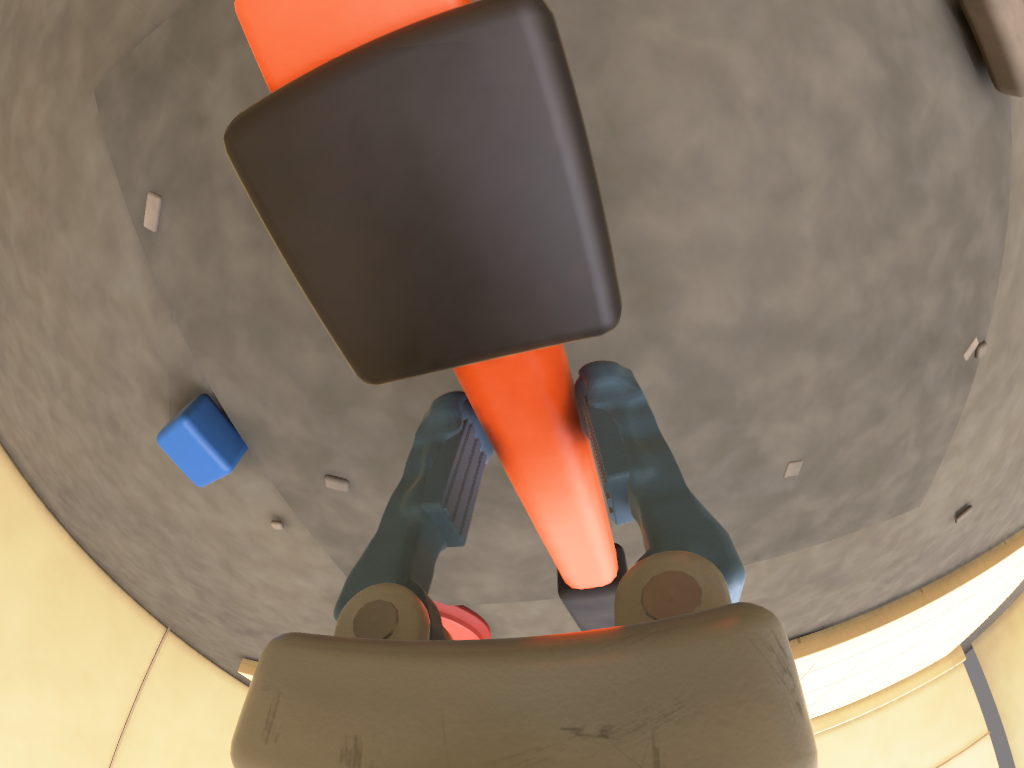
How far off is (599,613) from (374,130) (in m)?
0.22

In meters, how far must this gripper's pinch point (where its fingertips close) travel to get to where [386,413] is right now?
0.22

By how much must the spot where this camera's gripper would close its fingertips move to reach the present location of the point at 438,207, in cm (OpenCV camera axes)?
(-1.6, -3.4, -6.3)

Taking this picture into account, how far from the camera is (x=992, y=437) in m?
0.32

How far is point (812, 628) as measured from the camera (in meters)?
0.56

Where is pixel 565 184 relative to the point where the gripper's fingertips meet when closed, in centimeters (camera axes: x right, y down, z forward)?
(0.2, -3.6, -6.5)

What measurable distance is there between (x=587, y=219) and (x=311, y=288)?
4.7 centimetres

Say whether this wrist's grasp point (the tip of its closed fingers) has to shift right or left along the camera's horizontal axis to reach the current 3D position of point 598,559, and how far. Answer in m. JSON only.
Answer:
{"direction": "right", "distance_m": 0.029}

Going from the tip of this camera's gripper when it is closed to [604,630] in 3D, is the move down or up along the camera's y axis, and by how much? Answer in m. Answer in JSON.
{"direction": "down", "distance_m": 0.021}

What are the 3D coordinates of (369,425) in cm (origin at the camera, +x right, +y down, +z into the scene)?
(-11.1, 3.2, 32.8)

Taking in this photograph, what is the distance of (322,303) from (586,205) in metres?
0.05

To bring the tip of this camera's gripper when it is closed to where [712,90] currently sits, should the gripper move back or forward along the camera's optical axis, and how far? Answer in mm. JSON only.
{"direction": "forward", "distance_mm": 66}

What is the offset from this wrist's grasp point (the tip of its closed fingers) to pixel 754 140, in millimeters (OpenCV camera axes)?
(137, -151, 79)

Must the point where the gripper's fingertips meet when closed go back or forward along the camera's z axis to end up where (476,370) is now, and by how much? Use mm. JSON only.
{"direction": "back", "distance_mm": 27}

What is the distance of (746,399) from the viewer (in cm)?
29.9

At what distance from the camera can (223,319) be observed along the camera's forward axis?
0.925 feet

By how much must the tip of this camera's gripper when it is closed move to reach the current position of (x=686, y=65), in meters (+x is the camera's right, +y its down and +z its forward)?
(0.090, -0.183, 0.060)

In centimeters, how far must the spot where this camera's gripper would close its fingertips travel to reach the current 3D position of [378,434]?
24.0

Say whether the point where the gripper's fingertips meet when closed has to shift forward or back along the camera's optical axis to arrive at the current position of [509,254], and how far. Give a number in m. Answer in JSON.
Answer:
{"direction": "back", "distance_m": 0.058}

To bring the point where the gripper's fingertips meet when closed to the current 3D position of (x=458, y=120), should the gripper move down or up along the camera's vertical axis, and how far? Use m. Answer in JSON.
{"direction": "up", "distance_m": 0.043}
